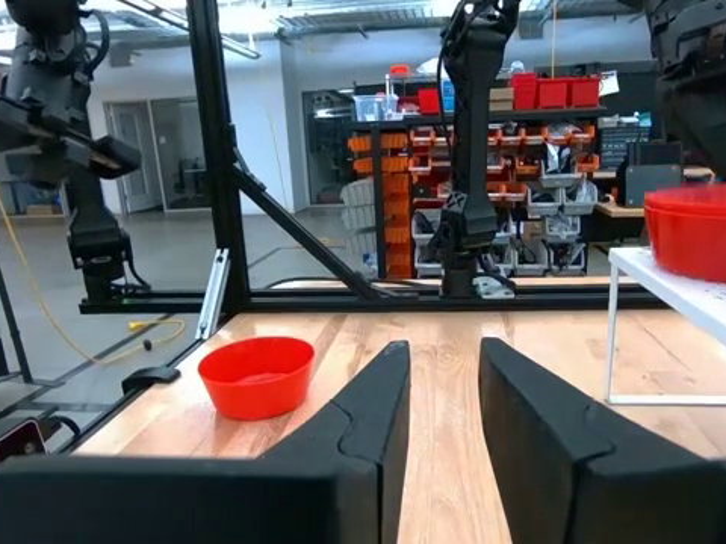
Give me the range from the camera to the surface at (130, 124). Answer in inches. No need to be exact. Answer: 184 in
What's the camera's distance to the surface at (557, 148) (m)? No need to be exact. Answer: 2.07 m
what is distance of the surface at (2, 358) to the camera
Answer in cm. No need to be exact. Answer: 223 cm
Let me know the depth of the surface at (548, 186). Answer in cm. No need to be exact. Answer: 209 cm
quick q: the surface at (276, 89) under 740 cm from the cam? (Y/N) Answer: Y
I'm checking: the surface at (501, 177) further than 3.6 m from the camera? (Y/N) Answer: N
